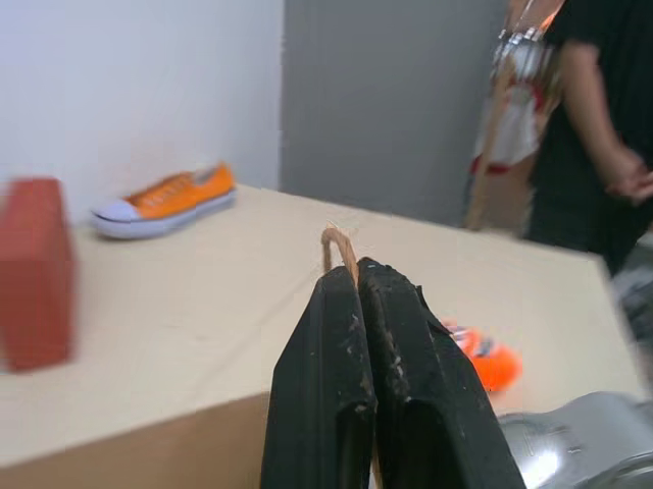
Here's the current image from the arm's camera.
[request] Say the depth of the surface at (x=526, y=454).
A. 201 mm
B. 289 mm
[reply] A. 201 mm
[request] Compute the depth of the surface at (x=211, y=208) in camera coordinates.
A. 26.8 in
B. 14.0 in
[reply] A. 26.8 in
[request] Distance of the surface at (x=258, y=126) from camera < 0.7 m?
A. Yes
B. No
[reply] B. No
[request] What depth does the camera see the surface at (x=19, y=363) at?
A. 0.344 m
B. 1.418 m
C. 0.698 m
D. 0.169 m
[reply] A. 0.344 m
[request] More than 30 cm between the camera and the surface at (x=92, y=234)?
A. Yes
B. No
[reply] A. Yes
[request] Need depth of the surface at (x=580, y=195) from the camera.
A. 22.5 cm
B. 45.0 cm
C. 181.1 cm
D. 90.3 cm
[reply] D. 90.3 cm
